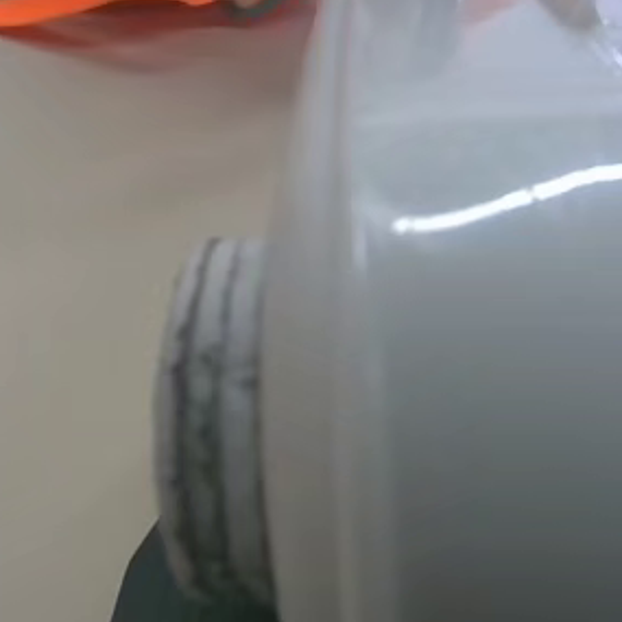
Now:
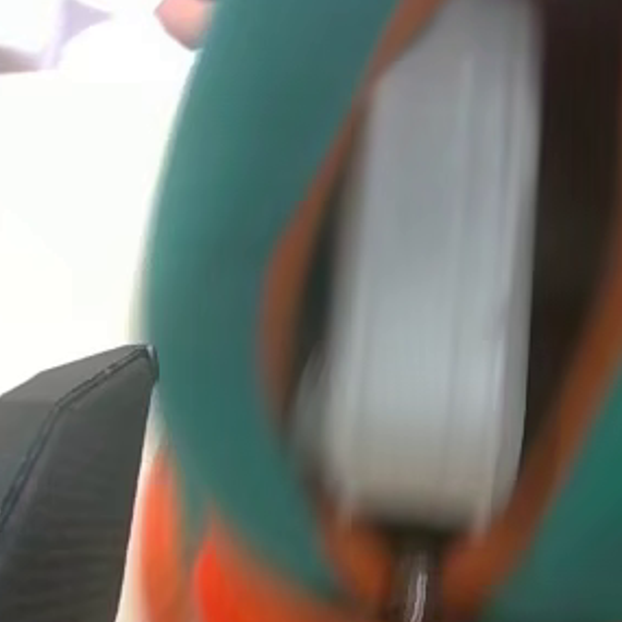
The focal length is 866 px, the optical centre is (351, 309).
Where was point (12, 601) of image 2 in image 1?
on the gripper
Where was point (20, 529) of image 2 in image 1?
on the gripper
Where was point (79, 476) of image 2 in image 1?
on the gripper
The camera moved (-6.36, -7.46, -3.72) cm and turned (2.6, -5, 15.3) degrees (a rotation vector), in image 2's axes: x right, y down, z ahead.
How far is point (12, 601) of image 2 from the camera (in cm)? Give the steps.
In image 1: it moves with the camera, so can't triangulate
Depth by eye: about 6.3 cm
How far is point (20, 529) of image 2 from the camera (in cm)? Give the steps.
In image 1: it moves with the camera, so can't triangulate
Depth by eye: about 6.5 cm
